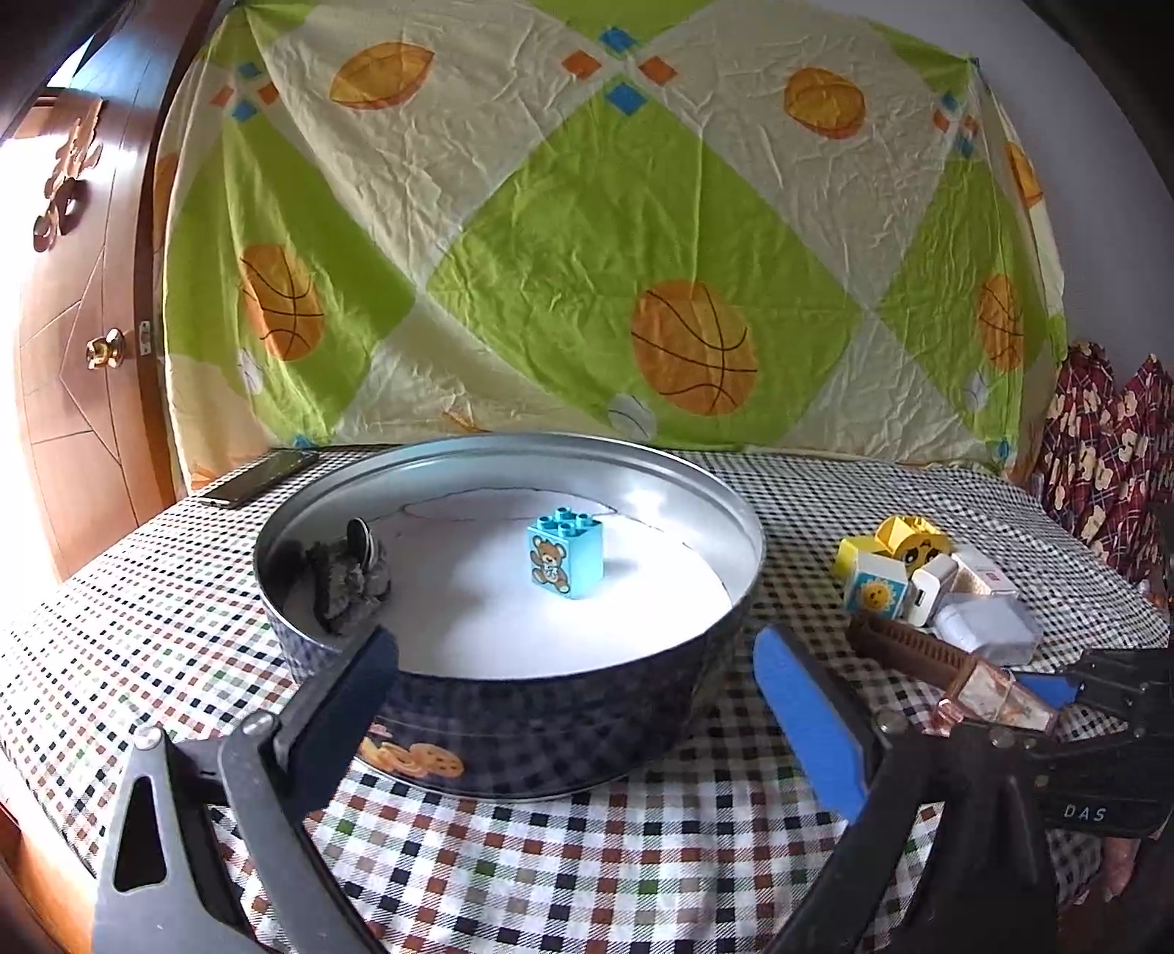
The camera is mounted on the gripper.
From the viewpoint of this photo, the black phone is 17 in away.
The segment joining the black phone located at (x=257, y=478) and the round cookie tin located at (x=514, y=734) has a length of 19 in.
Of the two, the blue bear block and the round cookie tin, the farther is the blue bear block.
